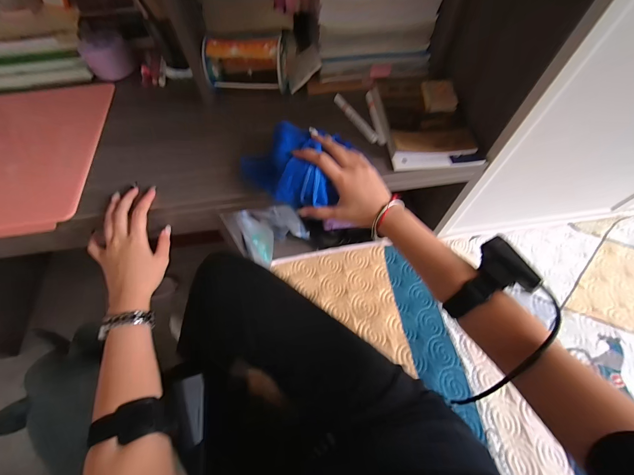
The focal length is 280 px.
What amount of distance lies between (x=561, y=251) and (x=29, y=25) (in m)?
1.252

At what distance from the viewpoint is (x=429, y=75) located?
0.538m

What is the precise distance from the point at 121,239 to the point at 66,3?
535 millimetres

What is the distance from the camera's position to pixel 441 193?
1.767 feet

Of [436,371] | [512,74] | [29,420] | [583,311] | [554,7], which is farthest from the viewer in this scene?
[29,420]

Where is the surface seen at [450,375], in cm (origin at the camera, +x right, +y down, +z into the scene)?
(25.4, 26.1, 52.8)

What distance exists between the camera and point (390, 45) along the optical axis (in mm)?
515

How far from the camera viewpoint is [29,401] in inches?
29.52

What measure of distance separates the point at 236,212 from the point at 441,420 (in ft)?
1.490

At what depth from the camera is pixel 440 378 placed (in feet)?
1.724

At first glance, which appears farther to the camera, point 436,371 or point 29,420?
point 29,420

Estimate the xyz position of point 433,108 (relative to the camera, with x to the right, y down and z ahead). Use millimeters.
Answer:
(204, -227, 487)

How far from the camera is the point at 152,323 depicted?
35.6 centimetres

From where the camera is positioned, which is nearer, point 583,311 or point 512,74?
point 512,74

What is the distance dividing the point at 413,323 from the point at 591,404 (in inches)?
14.91

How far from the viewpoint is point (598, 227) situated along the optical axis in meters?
0.703

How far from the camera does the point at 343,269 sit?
2.192 ft

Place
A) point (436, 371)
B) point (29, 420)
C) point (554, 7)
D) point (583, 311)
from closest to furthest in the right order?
1. point (554, 7)
2. point (436, 371)
3. point (583, 311)
4. point (29, 420)

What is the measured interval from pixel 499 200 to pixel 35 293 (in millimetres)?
1704

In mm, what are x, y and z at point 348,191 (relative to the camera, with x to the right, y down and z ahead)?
(43, -64, 385)

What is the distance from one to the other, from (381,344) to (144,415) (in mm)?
421

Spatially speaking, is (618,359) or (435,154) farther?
(618,359)

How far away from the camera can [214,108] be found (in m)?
0.511
